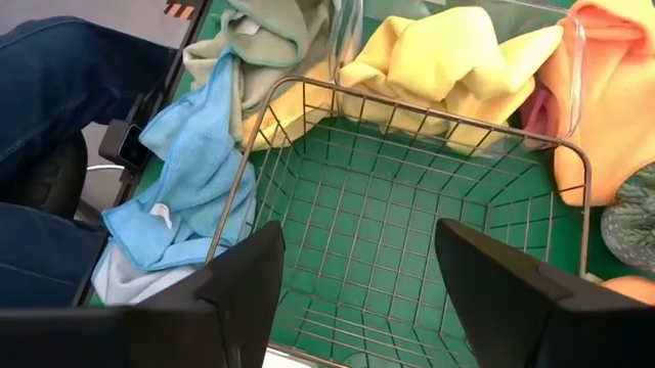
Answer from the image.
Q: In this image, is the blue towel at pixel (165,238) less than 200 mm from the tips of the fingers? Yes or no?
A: no
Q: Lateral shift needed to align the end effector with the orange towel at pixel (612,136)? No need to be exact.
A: 308 mm to the right
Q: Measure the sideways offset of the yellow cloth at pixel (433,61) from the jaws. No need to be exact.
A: 90 mm to the right
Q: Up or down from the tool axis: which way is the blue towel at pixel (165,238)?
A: down
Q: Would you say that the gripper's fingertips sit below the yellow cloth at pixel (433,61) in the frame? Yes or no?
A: yes
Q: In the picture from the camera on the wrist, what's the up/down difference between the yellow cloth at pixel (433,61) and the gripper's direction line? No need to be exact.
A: 54 mm up
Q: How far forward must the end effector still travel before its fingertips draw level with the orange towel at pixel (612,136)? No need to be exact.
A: 266 mm
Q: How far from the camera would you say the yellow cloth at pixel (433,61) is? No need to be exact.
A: 312 mm
